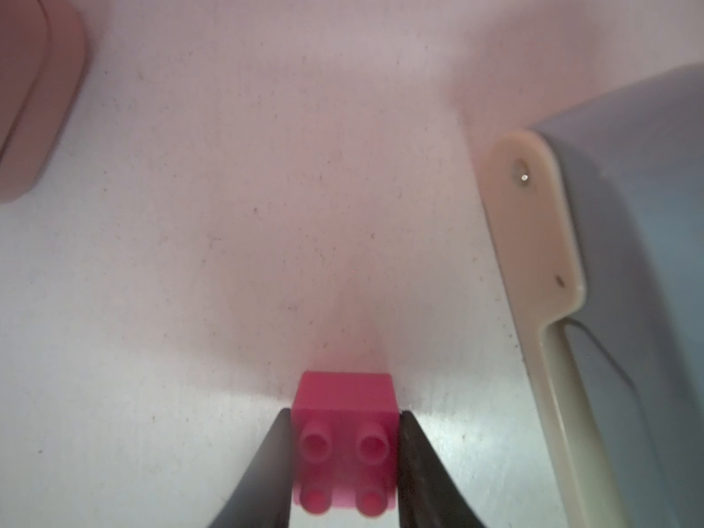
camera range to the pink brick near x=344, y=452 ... 90 millimetres
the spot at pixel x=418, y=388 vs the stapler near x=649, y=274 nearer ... the stapler near x=649, y=274
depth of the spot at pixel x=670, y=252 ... 51 millimetres
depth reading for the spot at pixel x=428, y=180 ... 94 millimetres
